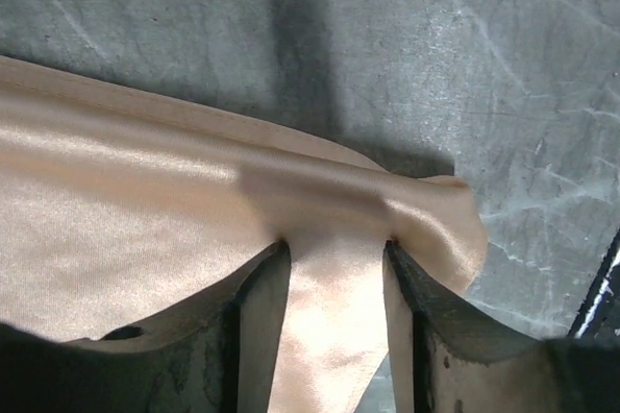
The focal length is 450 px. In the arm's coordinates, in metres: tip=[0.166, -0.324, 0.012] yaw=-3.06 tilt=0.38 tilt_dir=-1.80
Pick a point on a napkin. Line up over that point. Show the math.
Napkin: at (67, 183)
Going straight down, the gripper lands at: (331, 248)
Gap right in the image ≈ -0.074 m
Gap up in the image ≈ 0.030 m
Image right, in the arm's axes = (cos(yaw), sin(yaw)) = (cos(-3.06), sin(-3.06)) = (-0.997, -0.082)
Image up, in the arm's axes = (-sin(yaw), cos(yaw)) = (0.082, -0.997)
Move = gap right × image right + gap up × image up = -0.074 × (-0.997, -0.082) + 0.030 × (0.082, -0.997) = (0.076, -0.024) m
Target = tip + move = (0.166, -0.324) + (0.076, -0.024) = (0.242, -0.348) m
Distance to move = √(0.076² + (-0.024)²) = 0.080 m
Lined up to begin with (within 0.02 m)? 0.080 ≥ 0.02, so no
